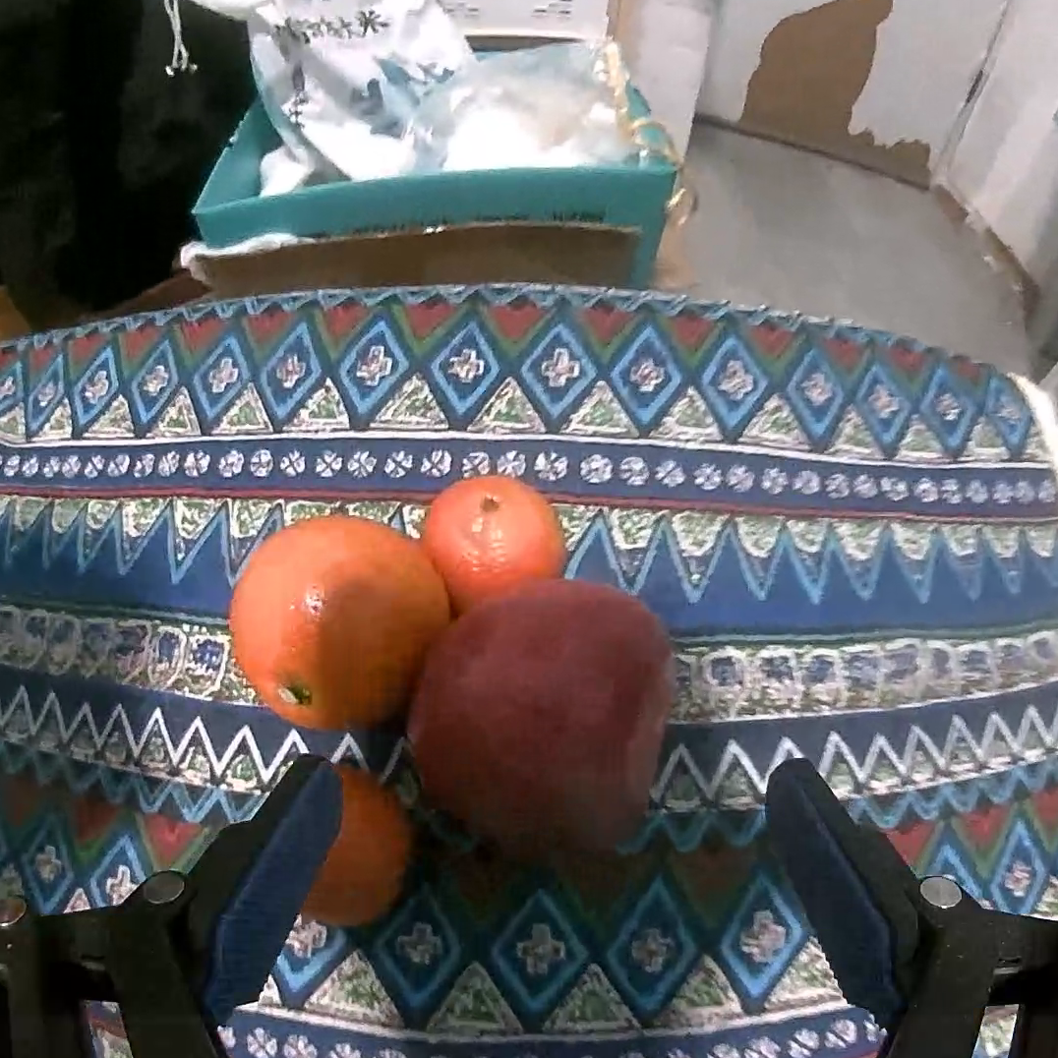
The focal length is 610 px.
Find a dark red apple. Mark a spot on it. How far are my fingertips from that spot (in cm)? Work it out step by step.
Where the fingertips would meet: pixel (559, 773), depth ≈ 12.9 cm
Dark red apple: pixel (539, 708), depth ≈ 12.4 cm
Forward = object depth - fingertip depth = 12.4 - 12.9 = -0.5 cm
Right of the fingertips ≈ -0.4 cm
Down from the fingertips ≈ -1.5 cm
Total distance = sqrt(forward^2 + right^2 + down^2) = sqrt((-0.5)^2 + (-0.4)^2 + (-1.5)^2) = 1.6 cm
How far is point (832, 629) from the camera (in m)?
0.203
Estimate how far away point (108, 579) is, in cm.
19.0
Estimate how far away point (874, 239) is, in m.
0.964
